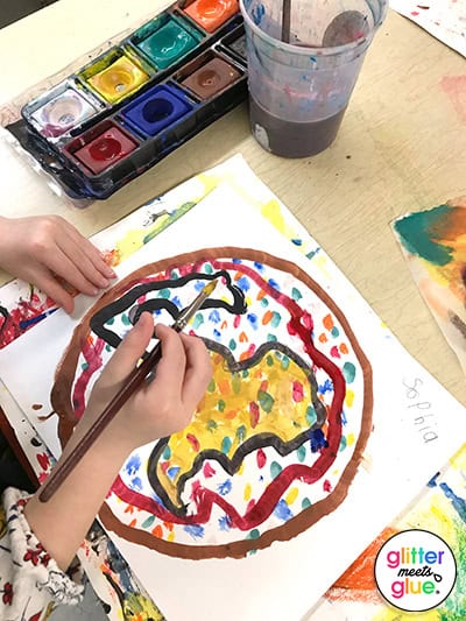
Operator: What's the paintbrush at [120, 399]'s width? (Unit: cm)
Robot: 0.7 centimeters.
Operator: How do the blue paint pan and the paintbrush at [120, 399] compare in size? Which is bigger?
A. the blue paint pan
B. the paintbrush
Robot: B
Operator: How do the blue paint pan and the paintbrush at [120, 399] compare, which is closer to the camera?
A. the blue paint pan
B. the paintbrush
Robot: B
